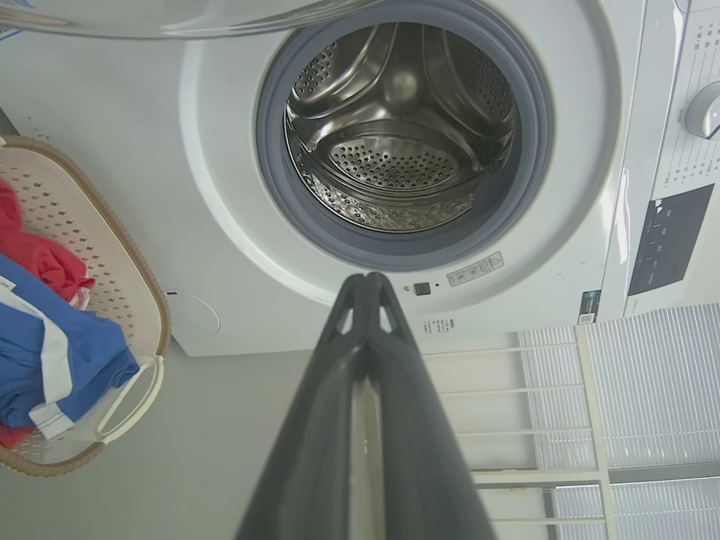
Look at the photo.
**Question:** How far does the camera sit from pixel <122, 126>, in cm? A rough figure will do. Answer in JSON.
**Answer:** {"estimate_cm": 44}

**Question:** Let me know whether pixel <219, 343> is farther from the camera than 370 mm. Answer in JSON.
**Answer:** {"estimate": true}

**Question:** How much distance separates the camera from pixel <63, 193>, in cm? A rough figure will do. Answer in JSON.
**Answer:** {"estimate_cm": 42}

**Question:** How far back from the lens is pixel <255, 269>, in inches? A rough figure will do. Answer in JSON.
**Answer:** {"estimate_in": 22}

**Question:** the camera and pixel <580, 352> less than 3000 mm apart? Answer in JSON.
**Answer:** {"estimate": true}

